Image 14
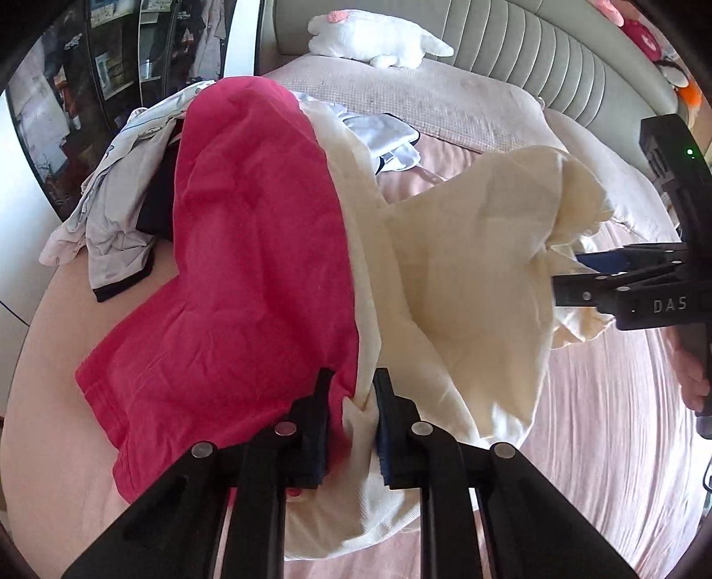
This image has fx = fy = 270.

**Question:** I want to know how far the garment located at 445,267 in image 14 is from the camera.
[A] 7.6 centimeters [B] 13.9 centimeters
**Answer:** B

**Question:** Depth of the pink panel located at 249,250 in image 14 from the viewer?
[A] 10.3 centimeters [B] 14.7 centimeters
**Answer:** B

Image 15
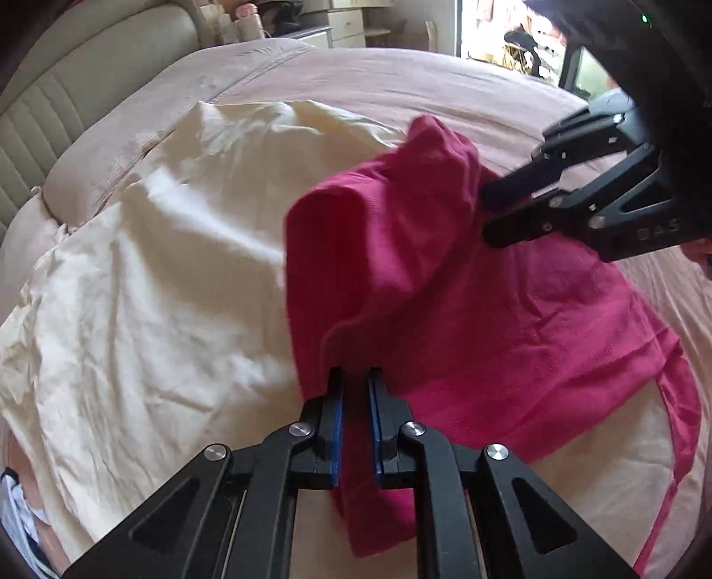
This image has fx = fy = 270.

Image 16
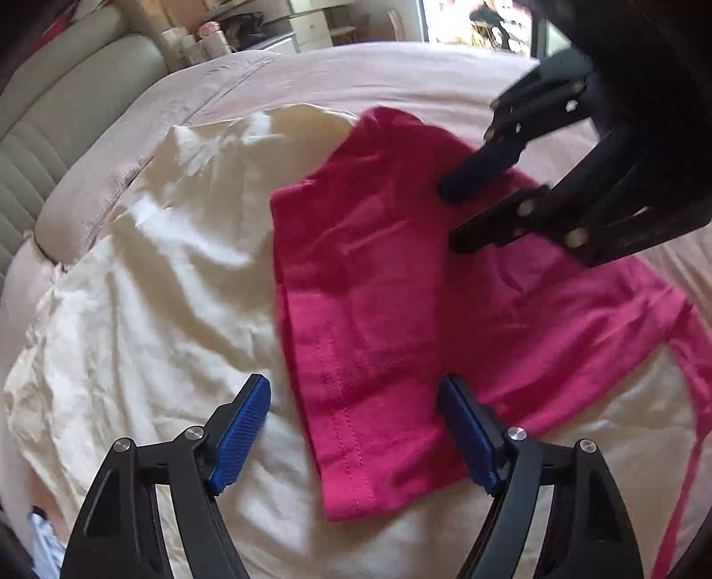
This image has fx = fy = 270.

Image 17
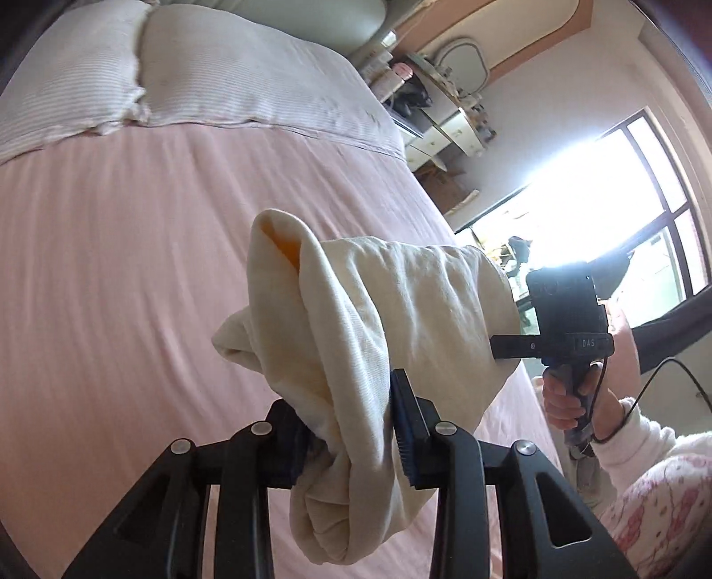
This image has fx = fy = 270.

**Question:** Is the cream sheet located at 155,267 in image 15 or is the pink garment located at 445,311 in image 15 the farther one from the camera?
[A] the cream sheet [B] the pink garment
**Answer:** A

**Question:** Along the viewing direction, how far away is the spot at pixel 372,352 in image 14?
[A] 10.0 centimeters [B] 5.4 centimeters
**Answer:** A

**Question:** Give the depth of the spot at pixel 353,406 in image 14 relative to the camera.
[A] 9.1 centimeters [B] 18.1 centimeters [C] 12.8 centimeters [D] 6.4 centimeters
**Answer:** A

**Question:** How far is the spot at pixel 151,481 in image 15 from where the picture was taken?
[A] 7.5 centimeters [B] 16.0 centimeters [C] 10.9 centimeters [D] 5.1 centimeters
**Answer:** C

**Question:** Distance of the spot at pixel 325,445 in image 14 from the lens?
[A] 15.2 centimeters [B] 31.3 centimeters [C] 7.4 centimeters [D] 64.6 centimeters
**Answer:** C

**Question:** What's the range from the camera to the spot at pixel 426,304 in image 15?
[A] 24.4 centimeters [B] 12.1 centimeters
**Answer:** B

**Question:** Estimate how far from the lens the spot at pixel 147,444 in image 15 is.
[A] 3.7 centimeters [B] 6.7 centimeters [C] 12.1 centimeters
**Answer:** C

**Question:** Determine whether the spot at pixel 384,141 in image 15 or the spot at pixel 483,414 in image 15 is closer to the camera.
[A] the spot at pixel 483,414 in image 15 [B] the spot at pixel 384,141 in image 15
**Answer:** A

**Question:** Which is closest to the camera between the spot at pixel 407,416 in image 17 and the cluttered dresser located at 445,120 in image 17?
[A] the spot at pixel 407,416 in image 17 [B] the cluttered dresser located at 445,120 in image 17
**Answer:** A

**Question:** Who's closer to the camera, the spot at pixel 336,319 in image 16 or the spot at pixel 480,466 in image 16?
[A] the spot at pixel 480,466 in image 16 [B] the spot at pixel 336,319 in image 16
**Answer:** A

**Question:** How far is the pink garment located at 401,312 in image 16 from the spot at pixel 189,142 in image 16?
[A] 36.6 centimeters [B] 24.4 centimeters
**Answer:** A

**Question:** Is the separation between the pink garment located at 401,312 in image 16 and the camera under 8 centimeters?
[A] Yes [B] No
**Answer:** B

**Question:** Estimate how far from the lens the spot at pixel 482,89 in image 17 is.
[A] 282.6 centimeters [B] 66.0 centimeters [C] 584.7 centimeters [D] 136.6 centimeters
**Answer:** D

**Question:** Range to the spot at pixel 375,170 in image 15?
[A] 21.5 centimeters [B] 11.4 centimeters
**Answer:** B

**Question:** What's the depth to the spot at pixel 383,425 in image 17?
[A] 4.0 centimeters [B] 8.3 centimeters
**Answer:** B

